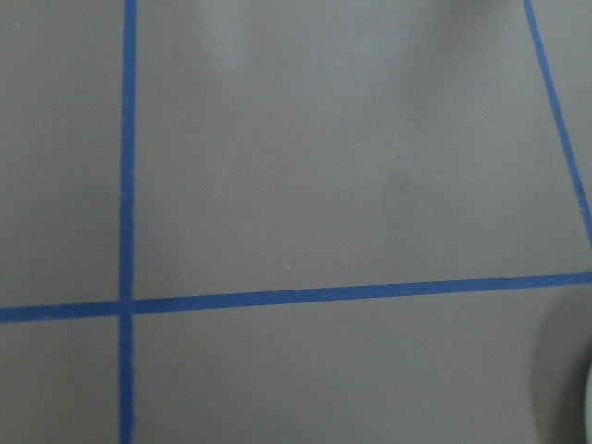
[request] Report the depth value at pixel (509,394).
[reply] Around 33.2 centimeters
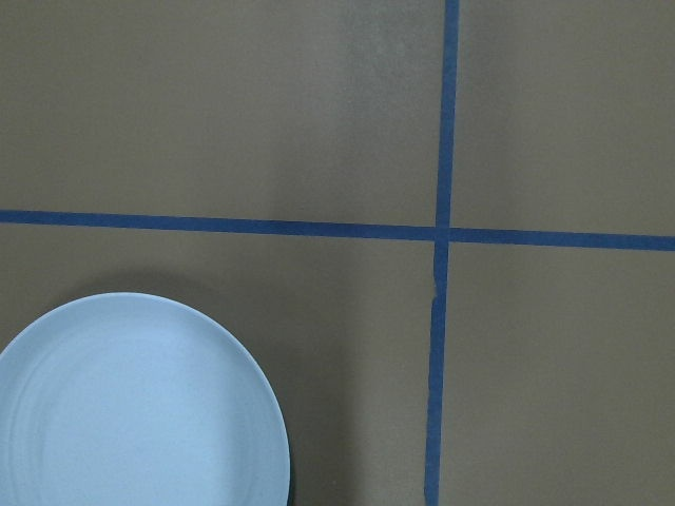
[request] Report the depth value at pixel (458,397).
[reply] Around 34.1 centimeters
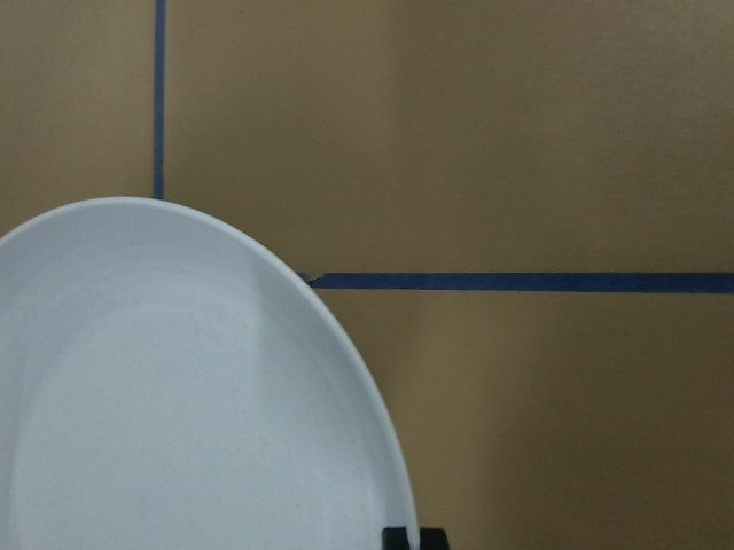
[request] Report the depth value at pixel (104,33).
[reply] Around 42.0 centimeters
